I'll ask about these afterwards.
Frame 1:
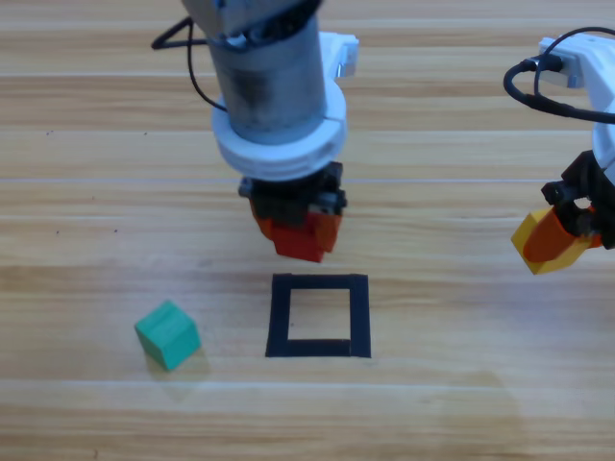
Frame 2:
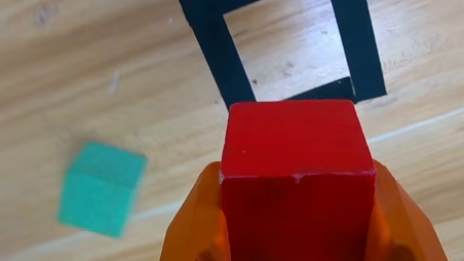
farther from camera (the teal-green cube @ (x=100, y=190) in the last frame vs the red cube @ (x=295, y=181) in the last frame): the teal-green cube
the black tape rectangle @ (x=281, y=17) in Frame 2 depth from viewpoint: 24 cm
